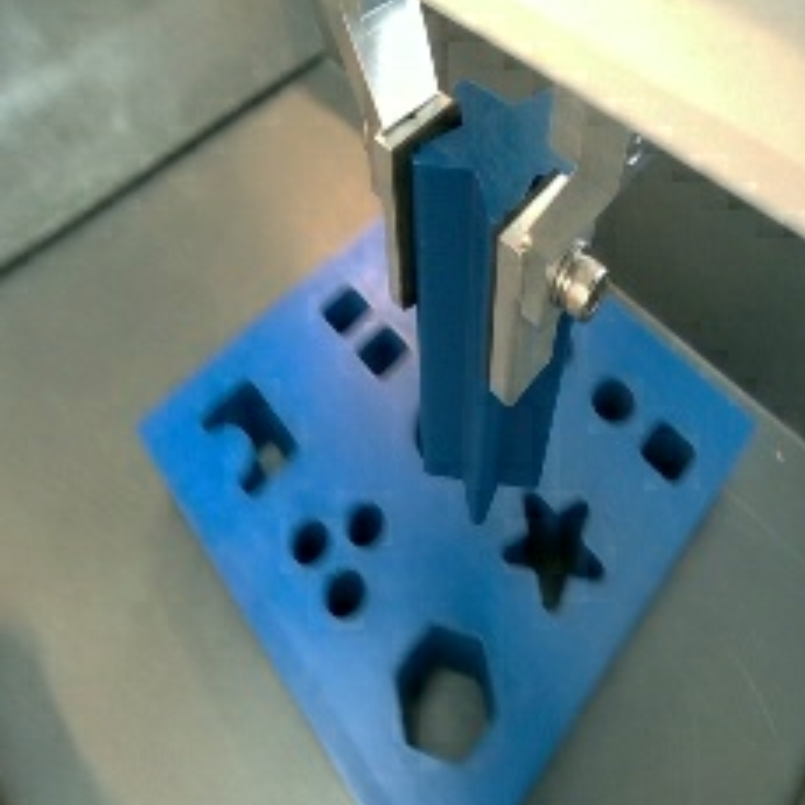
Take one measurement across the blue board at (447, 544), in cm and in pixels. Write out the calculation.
Actual size ≈ 24.0 cm
Edge pixels: (192, 375), (615, 656)
Size in the image = √((615 − 192)² + (656 − 375)²) = 508 px
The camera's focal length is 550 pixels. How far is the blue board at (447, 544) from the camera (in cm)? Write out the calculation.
Distance = focal length × actual size ÷ size in the image = 550 × 24.0 ÷ 508 = 26.0 cm
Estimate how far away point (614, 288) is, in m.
0.39
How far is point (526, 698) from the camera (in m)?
0.23
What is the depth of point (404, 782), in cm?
21.3
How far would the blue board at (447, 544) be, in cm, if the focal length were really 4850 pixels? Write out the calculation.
Distance = focal length × actual size ÷ size in the image = 4850 × 24.0 ÷ 508 = 229.1 cm
